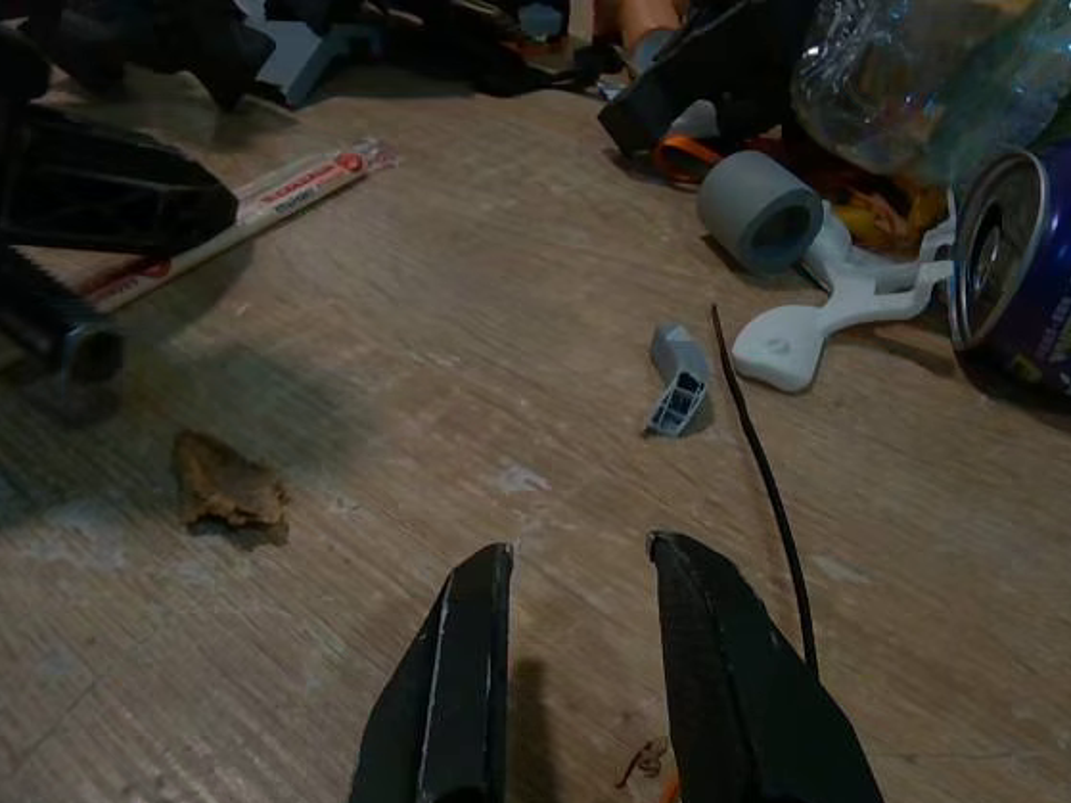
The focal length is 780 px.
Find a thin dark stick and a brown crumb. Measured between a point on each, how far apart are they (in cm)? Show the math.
Thin dark stick: at (727, 368), depth ≈ 19.3 cm
Brown crumb: at (234, 489), depth ≈ 14.6 cm
Difference in the image plane ≈ 10.9 cm
Depth difference = 19.3 - 14.6 = 4.7 cm
Distance = √(difference in the image plane² + depth difference²) = √(10.9² + 4.7²) = 11.9 cm
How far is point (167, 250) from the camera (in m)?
0.195
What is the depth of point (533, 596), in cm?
13.6
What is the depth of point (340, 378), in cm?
18.0
